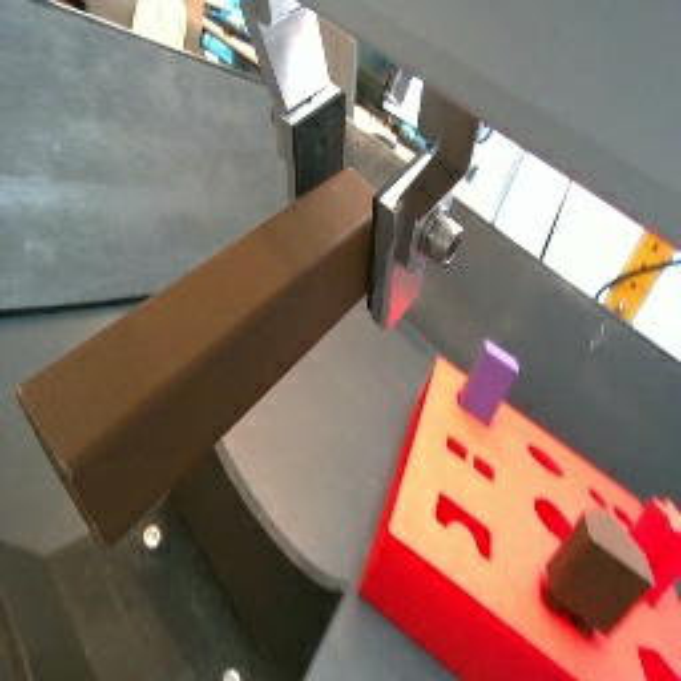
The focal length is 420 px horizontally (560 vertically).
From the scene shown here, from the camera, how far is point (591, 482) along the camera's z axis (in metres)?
0.403

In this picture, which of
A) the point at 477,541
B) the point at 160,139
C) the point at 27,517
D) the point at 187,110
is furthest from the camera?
the point at 187,110

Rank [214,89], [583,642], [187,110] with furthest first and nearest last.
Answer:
1. [214,89]
2. [187,110]
3. [583,642]

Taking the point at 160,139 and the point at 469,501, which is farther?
the point at 160,139

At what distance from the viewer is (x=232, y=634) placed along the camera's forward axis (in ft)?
0.723

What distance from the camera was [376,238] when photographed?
12.2cm

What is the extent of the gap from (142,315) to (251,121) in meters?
0.489

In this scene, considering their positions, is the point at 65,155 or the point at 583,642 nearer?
the point at 583,642

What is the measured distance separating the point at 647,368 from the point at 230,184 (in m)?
0.507

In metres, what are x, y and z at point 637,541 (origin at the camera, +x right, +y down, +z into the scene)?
(0.231, 0.115, 0.313)

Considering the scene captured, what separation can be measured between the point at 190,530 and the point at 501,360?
0.279 m

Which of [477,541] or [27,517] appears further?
[477,541]

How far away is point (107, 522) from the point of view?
86mm

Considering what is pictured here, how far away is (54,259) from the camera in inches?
13.23

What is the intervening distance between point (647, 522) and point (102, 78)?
54.3cm

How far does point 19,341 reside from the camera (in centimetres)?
30.2

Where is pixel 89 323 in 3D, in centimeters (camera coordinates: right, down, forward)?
(-20.4, -1.1, 34.5)

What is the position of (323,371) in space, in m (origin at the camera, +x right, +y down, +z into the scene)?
(-0.010, 0.024, 0.441)

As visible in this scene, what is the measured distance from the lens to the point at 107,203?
37.5cm

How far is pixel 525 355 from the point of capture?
0.534 m

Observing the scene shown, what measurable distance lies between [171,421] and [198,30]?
10.753ft

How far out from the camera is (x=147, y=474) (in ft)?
0.296

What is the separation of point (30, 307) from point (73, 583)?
0.622ft
